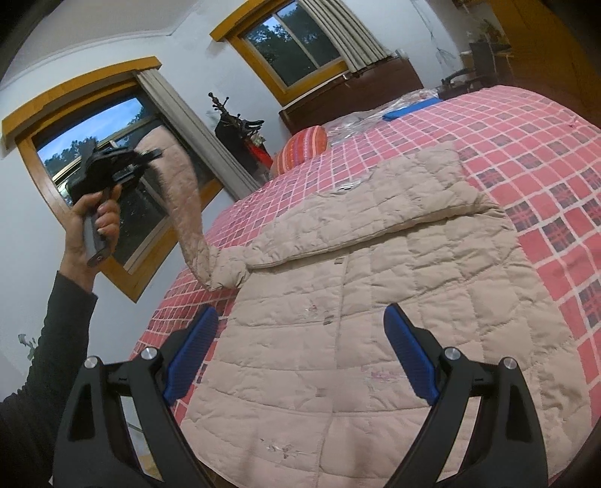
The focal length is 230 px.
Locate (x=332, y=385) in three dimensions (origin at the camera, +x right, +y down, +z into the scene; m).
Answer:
(0.033, 0.156, 0.222)

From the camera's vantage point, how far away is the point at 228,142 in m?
2.440

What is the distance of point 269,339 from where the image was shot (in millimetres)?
329

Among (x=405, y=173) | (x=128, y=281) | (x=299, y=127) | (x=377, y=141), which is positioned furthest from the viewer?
(x=299, y=127)

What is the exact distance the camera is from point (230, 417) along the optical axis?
0.251 meters

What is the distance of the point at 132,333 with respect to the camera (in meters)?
1.205

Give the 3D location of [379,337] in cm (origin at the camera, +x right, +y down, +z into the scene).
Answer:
(8.5, 10.2, 23.3)

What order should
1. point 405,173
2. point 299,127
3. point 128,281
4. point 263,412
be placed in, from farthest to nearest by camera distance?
point 299,127, point 128,281, point 405,173, point 263,412

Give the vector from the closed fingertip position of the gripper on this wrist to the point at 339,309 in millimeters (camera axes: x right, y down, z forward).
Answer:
(47, 47, 167)

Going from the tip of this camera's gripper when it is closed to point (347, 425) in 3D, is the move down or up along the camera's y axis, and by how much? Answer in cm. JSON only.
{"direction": "down", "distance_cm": 14.0}

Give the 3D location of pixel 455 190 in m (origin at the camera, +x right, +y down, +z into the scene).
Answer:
(0.219, -0.080, 0.272)

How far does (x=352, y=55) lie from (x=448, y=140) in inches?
99.68

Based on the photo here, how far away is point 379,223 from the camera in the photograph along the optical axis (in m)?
0.339

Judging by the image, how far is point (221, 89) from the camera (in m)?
2.416

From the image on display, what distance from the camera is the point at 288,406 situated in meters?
0.229

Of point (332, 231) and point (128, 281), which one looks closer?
point (332, 231)

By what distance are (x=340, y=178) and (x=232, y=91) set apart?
2.926 m

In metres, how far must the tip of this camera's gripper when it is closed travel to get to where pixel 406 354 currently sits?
0.063

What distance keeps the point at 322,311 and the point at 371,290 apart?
2.94 inches

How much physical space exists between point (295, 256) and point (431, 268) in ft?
0.772

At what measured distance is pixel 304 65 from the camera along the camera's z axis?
236.0 cm

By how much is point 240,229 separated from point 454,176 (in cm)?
69.0

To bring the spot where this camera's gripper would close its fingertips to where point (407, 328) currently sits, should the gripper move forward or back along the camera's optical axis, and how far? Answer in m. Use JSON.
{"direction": "back", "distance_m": 0.038}

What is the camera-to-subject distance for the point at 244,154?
261.4 cm

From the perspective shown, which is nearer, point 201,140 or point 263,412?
point 263,412

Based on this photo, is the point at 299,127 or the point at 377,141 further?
the point at 299,127

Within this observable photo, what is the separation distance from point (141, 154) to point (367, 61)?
2820mm
